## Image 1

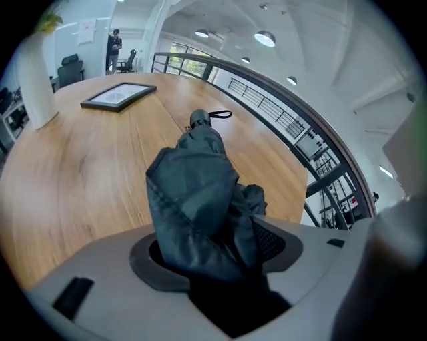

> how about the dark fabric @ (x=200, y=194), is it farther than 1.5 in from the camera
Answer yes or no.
Yes.
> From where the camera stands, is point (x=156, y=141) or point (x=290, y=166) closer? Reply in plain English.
Point (x=156, y=141) and point (x=290, y=166) differ in depth, and the closer of them is point (x=156, y=141).
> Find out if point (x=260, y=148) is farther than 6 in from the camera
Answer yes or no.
Yes.
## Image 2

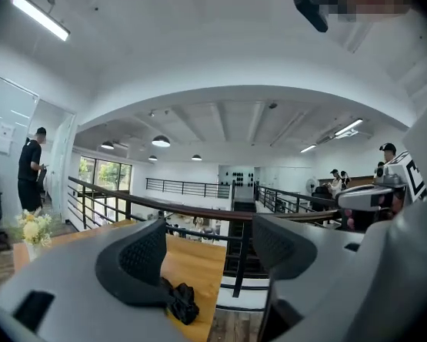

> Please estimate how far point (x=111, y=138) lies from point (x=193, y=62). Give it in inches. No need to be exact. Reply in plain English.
The actual distance between point (x=111, y=138) and point (x=193, y=62) is close to 219 in.
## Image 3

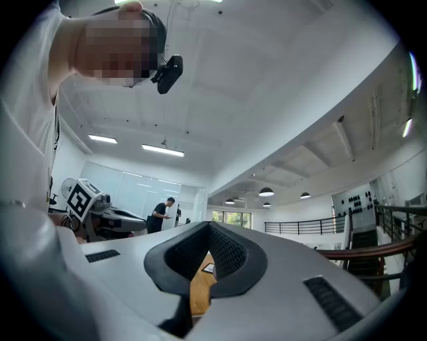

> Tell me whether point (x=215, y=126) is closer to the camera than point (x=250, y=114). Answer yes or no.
No.
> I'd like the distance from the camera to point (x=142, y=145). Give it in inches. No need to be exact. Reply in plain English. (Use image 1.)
The distance from the camera to point (x=142, y=145) is 6 in.
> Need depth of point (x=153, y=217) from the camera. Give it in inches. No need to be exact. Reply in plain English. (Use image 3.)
Point (x=153, y=217) sits 105 in from the camera.
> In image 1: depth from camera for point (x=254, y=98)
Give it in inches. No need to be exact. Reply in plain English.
Point (x=254, y=98) sits 216 in from the camera.
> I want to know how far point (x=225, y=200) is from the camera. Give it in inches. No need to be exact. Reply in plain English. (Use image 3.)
The distance between the camera and point (x=225, y=200) comes out to 267 in.
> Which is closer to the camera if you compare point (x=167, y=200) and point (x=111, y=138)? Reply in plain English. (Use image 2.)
Looking at point (x=167, y=200) and point (x=111, y=138), the camera sits closer to point (x=111, y=138).
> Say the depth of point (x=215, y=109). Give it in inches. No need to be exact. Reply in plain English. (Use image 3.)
The depth of point (x=215, y=109) is 93 in.
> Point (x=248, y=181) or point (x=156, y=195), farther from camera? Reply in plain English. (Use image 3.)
Between point (x=248, y=181) and point (x=156, y=195), the greater distance from the camera belongs to point (x=248, y=181).
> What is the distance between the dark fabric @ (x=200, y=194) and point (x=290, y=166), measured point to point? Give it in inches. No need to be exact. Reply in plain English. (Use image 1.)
The dark fabric @ (x=200, y=194) and point (x=290, y=166) are 15 in apart.
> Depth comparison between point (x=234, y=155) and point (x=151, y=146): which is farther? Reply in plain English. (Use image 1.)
From the camera's viewpoint, the farther of point (x=234, y=155) and point (x=151, y=146) is point (x=234, y=155).
